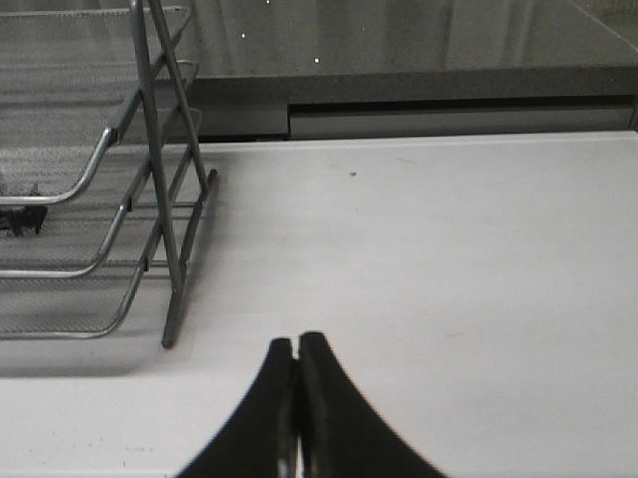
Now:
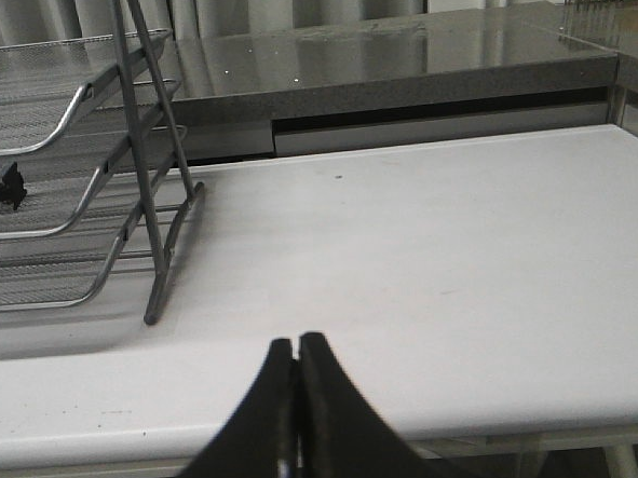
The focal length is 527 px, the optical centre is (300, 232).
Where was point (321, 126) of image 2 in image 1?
[338, 113]
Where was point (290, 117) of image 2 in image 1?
[308, 103]
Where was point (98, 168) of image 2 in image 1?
[121, 208]
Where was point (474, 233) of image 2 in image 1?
[484, 261]
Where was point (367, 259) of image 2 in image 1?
[377, 284]
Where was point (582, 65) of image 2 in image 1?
[614, 72]
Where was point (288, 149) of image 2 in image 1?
[304, 132]
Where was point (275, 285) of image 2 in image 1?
[287, 309]
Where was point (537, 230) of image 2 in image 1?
[545, 263]
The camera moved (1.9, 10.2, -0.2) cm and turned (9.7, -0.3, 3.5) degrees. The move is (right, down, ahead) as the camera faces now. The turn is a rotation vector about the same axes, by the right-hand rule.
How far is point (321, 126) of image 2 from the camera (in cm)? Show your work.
In image 1: (338, 113)
Lens distortion: small
With the camera's turn undone = (338, 113) rotated by (-9.7, 0.3, -3.5) degrees = (335, 202)
Disparity in y = 202 - 126 = 76 px
Pixels from centre = 202 - 232 = -30 px
Depth = (focal length * move down - pixels from centre * move ahead) / disparity = (527 * 10.2 - (-30) * (-0.2)) / 76 = (5375.4 - 6) / 76 = 5369.4 / 76 = 70.6 cm
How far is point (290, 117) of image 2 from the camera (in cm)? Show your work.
In image 1: (308, 103)
Lens distortion: small
With the camera's turn undone = (308, 103) rotated by (-9.7, 0.3, -3.5) degrees = (306, 194)
Disparity in y = 194 - 117 = 77 px
Pixels from centre = 194 - 232 = -38 px
Depth = (focal length * move down - pixels from centre * move ahead) / disparity = (527 * 10.2 - (-38) * (-0.2)) / 77 = (5375.4 - 7.6) / 77 = 5367.8 / 77 = 69.7 cm
